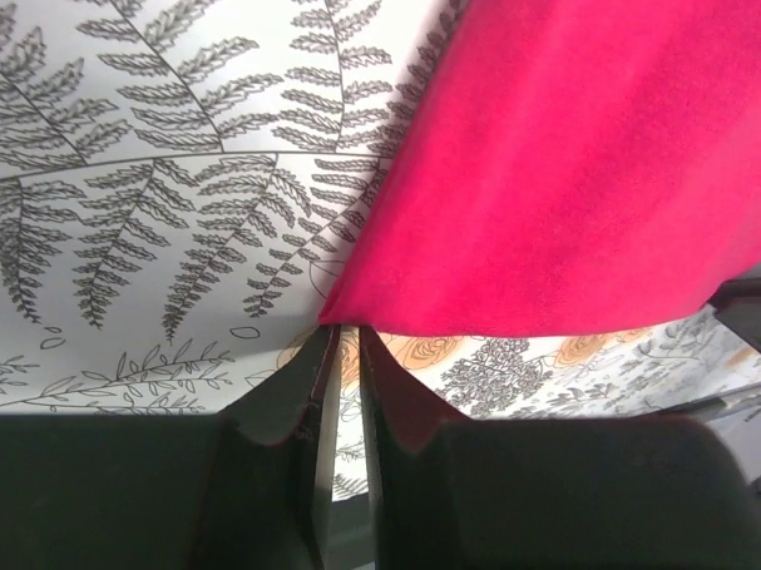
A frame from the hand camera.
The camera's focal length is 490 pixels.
Is the gripper pointing at the cloth at 573,187 tightly enough, meaning within 5 cm?
[A] Yes
[B] No
[B] No
